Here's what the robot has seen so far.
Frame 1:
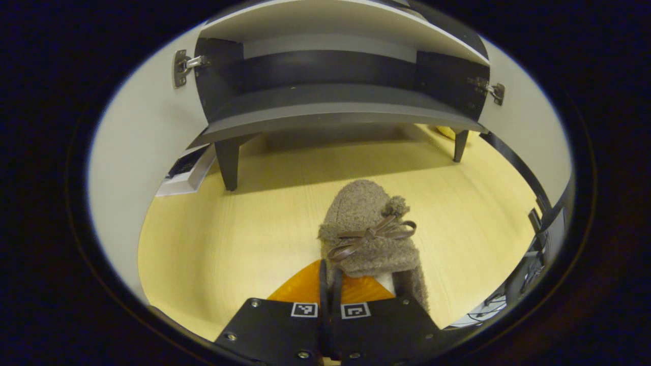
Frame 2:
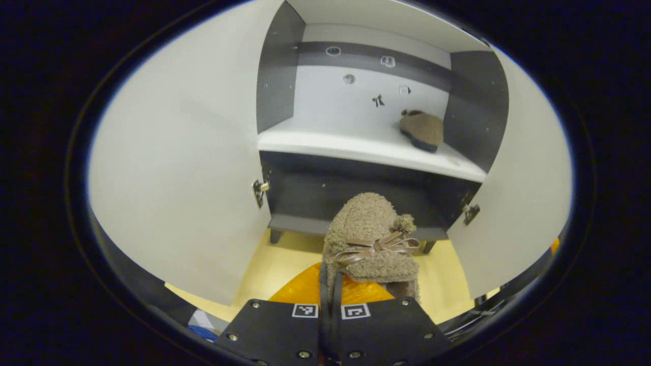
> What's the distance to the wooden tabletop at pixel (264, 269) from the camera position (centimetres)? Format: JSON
{"value_cm": 23.3}
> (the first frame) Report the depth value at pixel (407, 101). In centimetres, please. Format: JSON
{"value_cm": 22.0}
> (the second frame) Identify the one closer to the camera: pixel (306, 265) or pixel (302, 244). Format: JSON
{"value": "pixel (306, 265)"}
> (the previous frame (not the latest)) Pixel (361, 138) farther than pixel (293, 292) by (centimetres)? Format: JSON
{"value_cm": 26.3}
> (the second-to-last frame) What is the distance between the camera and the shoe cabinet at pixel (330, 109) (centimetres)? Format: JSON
{"value_cm": 16.4}
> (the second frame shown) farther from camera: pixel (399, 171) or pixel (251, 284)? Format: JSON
{"value": "pixel (399, 171)"}
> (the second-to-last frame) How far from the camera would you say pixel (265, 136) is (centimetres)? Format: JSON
{"value_cm": 36.3}
